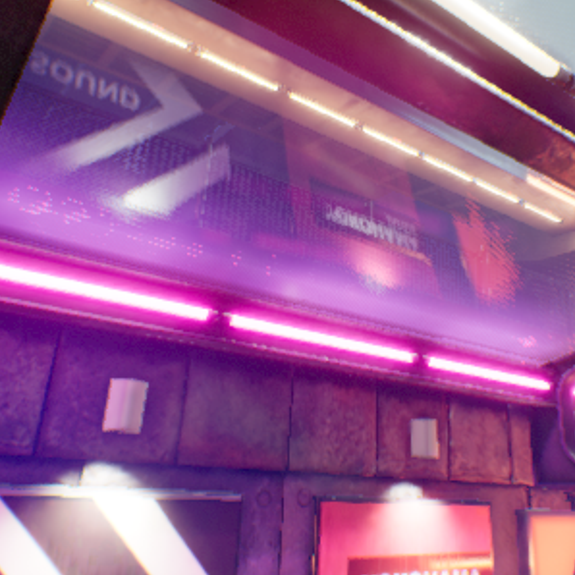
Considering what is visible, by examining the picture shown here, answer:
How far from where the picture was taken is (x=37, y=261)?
455cm

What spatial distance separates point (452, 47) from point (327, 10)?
84 centimetres

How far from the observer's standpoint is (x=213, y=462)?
19.7ft

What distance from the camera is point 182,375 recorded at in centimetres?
601

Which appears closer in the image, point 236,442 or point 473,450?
point 236,442

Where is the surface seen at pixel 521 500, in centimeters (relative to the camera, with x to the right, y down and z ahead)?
(320, 285, 842)

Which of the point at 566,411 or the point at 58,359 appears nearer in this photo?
the point at 58,359

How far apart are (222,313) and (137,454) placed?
4.96 ft

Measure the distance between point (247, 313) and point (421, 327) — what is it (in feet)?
11.0

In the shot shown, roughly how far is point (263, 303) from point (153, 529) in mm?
2088

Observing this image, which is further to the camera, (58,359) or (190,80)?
(190,80)

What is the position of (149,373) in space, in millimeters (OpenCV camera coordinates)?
(-1231, 751, 5841)

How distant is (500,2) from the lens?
11.7 meters

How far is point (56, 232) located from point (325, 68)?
35.2 ft

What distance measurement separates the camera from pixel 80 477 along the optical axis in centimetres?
540

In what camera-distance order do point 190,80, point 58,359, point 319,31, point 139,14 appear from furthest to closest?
point 190,80 → point 139,14 → point 58,359 → point 319,31

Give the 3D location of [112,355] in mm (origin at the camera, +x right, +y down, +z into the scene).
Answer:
(-1521, 575, 5687)

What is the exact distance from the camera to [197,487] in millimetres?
5928

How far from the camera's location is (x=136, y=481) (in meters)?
5.61

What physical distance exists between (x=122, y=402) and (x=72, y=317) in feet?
3.24

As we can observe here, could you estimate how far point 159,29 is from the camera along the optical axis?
13.4 meters

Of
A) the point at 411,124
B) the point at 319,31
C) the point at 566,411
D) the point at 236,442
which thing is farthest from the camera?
the point at 411,124

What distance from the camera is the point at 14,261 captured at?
176 inches
